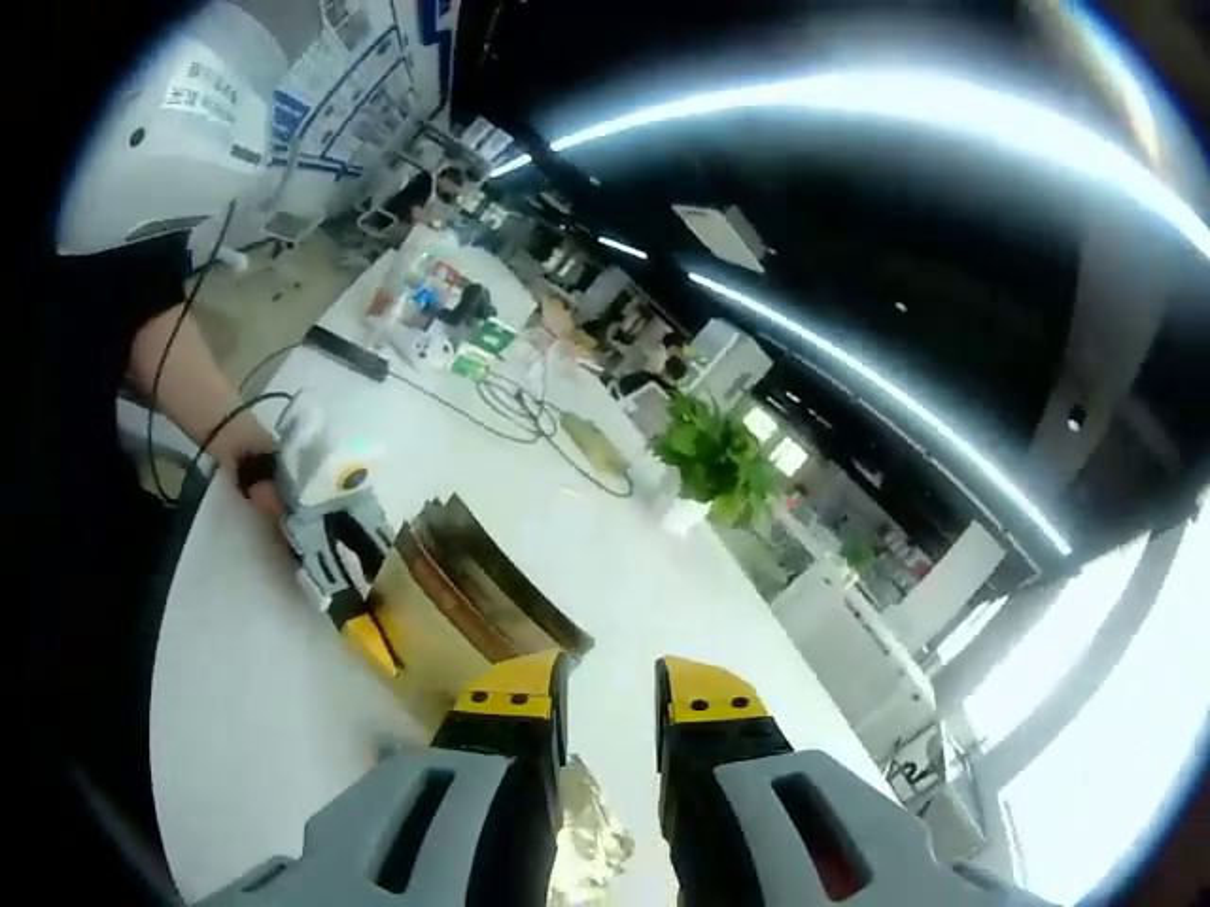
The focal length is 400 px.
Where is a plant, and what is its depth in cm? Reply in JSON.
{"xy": [708, 443], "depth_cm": 84.0}
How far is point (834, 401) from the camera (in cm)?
519.9
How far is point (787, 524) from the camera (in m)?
3.389
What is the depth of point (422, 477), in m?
0.466
